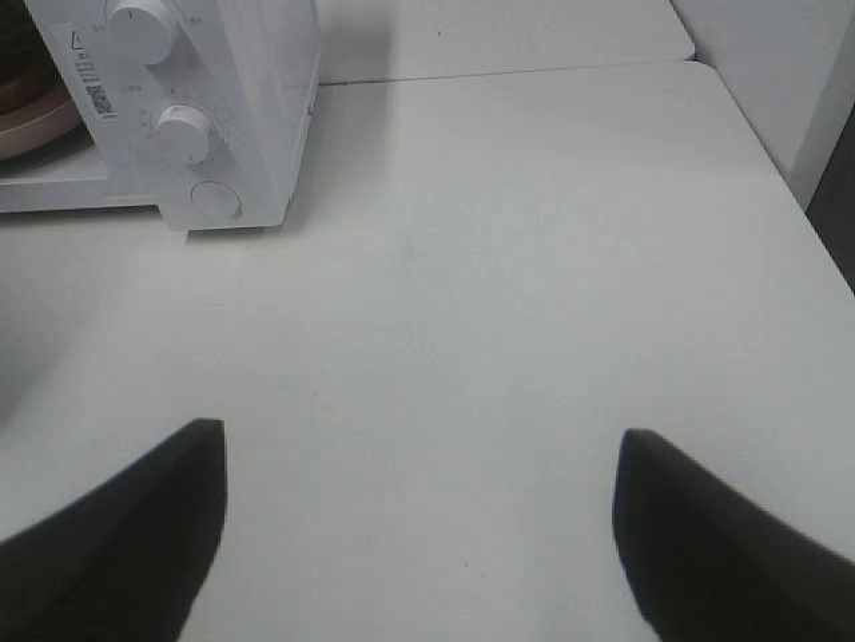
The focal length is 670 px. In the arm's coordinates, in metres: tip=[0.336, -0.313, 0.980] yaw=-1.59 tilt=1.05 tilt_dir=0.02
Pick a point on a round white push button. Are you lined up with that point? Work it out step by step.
Round white push button: pixel (215, 199)
Where the gripper would land, going straight down: below the picture
Offset right in the picture ≈ -0.169 m
Offset up in the picture ≈ 0.328 m
Picture right, in the arm's axes = (cos(yaw), sin(yaw)) = (cos(-1.59), sin(-1.59)) = (-0.019, -1.000)
Picture up, in the arm's axes = (-sin(yaw), cos(yaw)) = (1.000, -0.019)
Move = offset right · picture right + offset up · picture up = -0.169 · (-0.019, -1.000) + 0.328 · (1.000, -0.019) = (0.331, 0.163) m
Goal = tip + move = (0.336, -0.313) + (0.331, 0.163) = (0.667, -0.150) m
Distance to move = √(0.331² + 0.163²) = 0.369 m
Lined up (within 0.02 m)? 0.369 ≥ 0.02, so no
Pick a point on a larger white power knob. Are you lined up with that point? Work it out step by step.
Larger white power knob: pixel (140, 26)
Where the gripper would land, going straight down: below the picture
Offset right in the picture ≈ -0.169 m
Offset up in the picture ≈ 0.324 m
Picture right, in the arm's axes = (cos(yaw), sin(yaw)) = (cos(-1.59), sin(-1.59)) = (-0.019, -1.000)
Picture up, in the arm's axes = (-sin(yaw), cos(yaw)) = (1.000, -0.019)
Move = offset right · picture right + offset up · picture up = -0.169 · (-0.019, -1.000) + 0.324 · (1.000, -0.019) = (0.327, 0.163) m
Goal = tip + move = (0.336, -0.313) + (0.327, 0.163) = (0.663, -0.150) m
Distance to move = √(0.327² + 0.163²) = 0.365 m
Lined up (within 0.02 m)? 0.365 ≥ 0.02, so no
